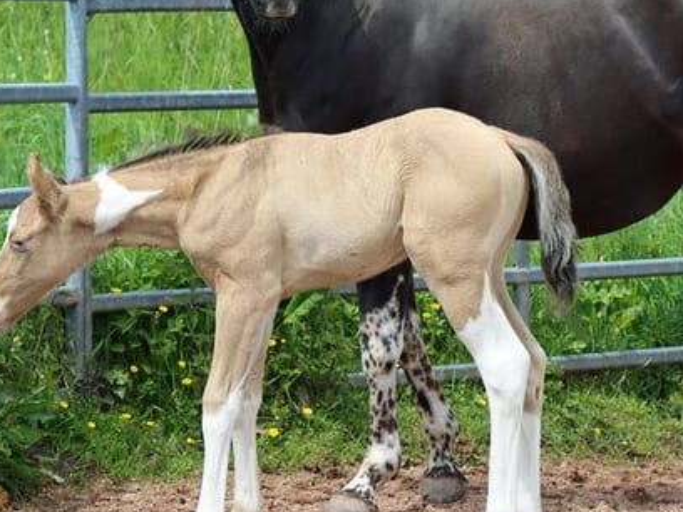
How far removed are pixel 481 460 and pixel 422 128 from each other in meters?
3.25

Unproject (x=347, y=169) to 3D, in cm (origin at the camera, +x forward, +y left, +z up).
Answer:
(986, -2, 25)

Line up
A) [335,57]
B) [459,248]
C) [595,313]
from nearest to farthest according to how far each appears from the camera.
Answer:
[459,248] → [335,57] → [595,313]

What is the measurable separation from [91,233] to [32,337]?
2222mm

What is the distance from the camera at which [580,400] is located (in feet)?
44.9

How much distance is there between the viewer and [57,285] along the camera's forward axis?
1017cm

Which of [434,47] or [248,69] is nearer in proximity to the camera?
[434,47]

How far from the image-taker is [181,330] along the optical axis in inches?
504

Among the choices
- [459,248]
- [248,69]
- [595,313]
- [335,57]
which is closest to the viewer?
[459,248]

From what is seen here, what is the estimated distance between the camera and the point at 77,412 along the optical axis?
12.2 meters

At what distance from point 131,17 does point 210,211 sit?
8.24m

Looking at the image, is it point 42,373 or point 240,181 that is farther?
point 42,373

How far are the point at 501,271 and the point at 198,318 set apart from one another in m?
3.15

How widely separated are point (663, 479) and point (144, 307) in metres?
2.07

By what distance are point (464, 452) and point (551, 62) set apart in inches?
82.4

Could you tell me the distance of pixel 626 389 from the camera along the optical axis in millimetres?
14236

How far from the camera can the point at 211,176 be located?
33.0 ft

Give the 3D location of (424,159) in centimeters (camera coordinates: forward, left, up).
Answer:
(960, -24, 28)

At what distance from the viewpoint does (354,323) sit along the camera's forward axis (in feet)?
43.7

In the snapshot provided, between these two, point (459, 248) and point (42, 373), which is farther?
point (42, 373)

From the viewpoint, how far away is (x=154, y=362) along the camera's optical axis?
12790 mm

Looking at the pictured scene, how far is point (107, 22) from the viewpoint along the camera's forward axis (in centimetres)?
1791

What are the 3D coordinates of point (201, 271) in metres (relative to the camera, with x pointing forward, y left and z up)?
(10.18, 0.43, -0.05)
